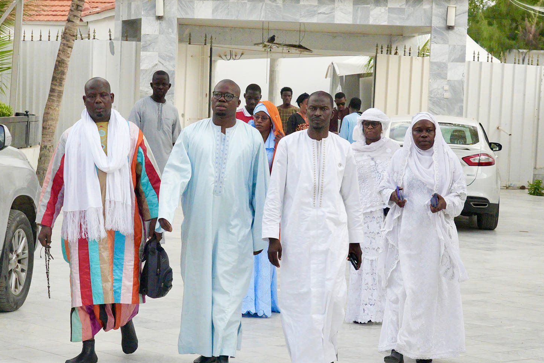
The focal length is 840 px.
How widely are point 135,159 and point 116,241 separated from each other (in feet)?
1.76

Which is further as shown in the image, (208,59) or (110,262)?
(208,59)

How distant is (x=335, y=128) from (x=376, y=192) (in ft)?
28.6

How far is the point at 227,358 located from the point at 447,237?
1620 mm

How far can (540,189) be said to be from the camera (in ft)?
57.7

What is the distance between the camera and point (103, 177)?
5.27m

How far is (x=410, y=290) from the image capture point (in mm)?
5409

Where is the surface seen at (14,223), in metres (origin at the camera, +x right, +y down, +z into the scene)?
(-2.02, 0.33, 6.61)

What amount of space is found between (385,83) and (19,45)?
286 inches

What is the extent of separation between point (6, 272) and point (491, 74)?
13668 millimetres

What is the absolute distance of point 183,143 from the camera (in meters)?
5.20

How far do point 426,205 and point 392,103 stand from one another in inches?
479

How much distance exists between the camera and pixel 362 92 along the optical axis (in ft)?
61.7

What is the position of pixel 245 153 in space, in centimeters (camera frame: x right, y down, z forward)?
(-17, -17, 521)

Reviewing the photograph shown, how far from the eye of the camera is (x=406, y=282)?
17.8 ft

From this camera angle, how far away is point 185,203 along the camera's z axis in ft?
17.3

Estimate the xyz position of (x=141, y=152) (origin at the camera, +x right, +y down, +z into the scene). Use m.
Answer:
(-0.84, -0.18, 5.41)

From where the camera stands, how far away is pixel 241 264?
5174 mm

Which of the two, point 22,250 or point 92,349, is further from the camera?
point 22,250

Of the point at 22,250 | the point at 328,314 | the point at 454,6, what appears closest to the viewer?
the point at 328,314

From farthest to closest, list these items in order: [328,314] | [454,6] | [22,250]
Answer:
[454,6] → [22,250] → [328,314]

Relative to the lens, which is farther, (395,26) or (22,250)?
(395,26)

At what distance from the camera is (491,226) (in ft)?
40.5
